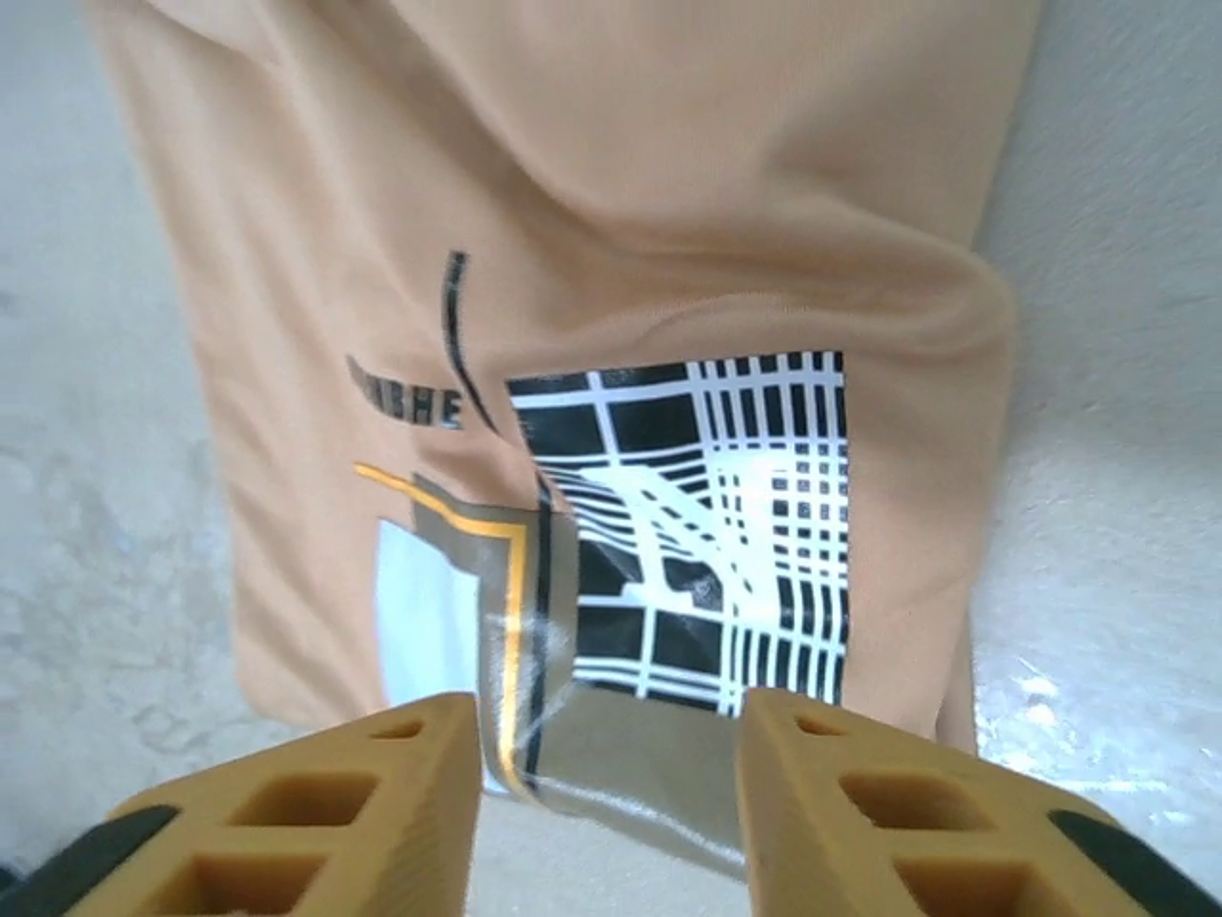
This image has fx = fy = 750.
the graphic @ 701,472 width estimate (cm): 5.3
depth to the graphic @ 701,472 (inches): 5.2
